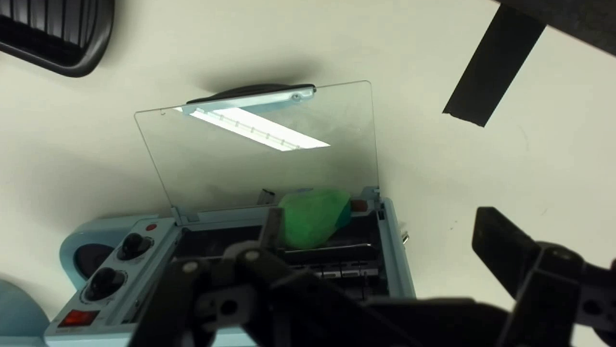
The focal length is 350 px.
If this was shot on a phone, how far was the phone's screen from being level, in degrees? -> 29 deg
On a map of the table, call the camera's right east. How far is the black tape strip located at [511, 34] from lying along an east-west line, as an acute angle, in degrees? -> 72 deg
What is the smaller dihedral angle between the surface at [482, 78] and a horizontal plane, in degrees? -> 1 deg
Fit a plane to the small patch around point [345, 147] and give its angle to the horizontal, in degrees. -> 0 deg
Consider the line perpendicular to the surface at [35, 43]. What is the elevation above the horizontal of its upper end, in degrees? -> 29 deg
